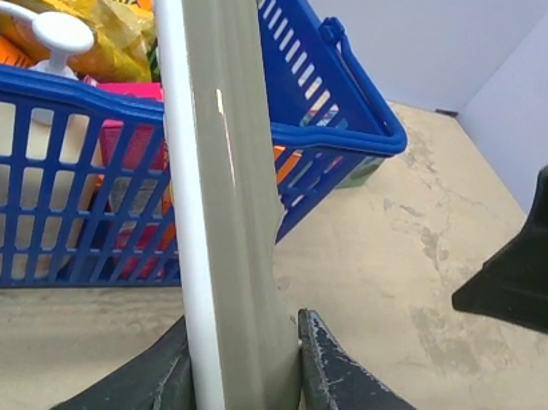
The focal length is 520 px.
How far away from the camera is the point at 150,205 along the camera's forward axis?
0.325 metres

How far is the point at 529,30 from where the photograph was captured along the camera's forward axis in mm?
929

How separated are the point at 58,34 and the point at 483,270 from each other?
287 millimetres

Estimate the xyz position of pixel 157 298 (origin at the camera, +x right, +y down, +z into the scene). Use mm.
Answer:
(-94, 76, 420)

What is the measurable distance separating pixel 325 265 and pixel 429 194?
0.279 m

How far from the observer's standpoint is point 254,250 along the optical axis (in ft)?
0.337

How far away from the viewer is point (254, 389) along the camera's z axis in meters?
0.098

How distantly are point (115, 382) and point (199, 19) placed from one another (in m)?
0.069

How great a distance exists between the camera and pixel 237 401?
0.319ft

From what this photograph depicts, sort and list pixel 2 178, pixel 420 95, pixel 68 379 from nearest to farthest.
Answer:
1. pixel 2 178
2. pixel 68 379
3. pixel 420 95

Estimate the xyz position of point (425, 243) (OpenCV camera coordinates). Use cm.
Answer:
(19.2, 4.9, 65.5)

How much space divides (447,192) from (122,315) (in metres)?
0.543

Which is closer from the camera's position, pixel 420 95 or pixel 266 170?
pixel 266 170

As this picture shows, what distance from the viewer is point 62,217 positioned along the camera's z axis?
12.38 inches

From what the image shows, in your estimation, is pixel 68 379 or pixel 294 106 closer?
pixel 68 379

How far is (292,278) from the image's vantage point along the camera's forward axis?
1.655 ft

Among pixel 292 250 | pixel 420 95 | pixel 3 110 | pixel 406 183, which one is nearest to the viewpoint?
pixel 3 110

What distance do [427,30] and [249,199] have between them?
84.1 cm

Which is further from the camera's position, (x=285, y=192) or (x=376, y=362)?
(x=376, y=362)

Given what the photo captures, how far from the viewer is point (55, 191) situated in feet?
0.976

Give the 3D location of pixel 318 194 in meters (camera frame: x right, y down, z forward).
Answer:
(0.032, -0.007, 0.370)

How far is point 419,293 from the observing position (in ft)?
1.904

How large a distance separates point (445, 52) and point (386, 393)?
917 mm
